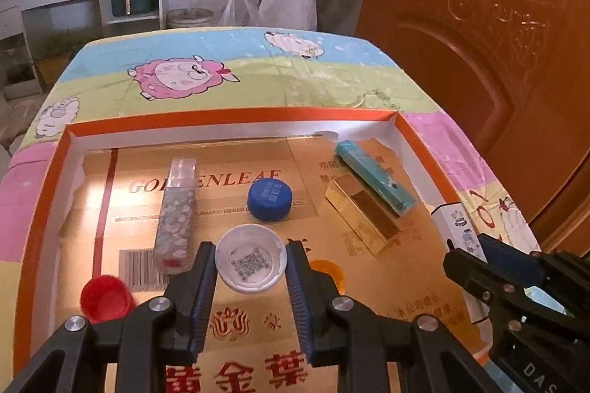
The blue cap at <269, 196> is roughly 3 centimeters across.
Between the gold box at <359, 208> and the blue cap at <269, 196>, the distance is 6 centimeters.
